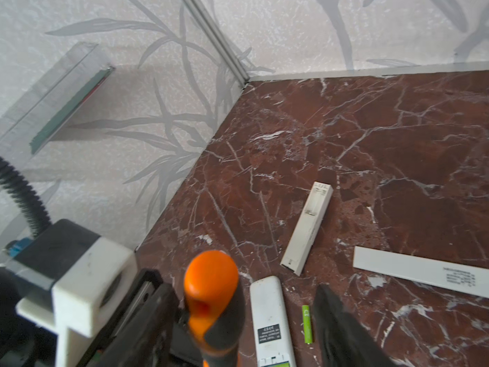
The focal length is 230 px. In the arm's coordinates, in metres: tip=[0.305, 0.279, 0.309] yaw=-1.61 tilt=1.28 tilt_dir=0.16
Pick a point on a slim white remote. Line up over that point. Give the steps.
Slim white remote: at (270, 330)
Spot straight below the gripper: (237, 294)
Gap right in the picture: about -0.132 m (as if seen from straight overhead; perspective puts the point's pixel right of the landing spot)
Gap up in the picture: about 0.038 m (as if seen from straight overhead; perspective puts the point's pixel below the landing spot)
Picture right, in the arm's axes = (cos(yaw), sin(yaw)) = (cos(-1.61), sin(-1.61)) = (-0.039, -0.999)
Picture up, in the arm's axes = (-sin(yaw), cos(yaw)) = (0.999, -0.039)
Move = gap right * picture right + gap up * picture up = -0.132 * (-0.039, -0.999) + 0.038 * (0.999, -0.039) = (0.043, 0.130) m
Goal = tip + move = (0.305, 0.279) + (0.043, 0.130) = (0.348, 0.409) m
Length of the move = sqrt(0.043^2 + 0.130^2) = 0.137 m
Lined up to begin with (within 0.02 m)? 0.137 >= 0.02, so no
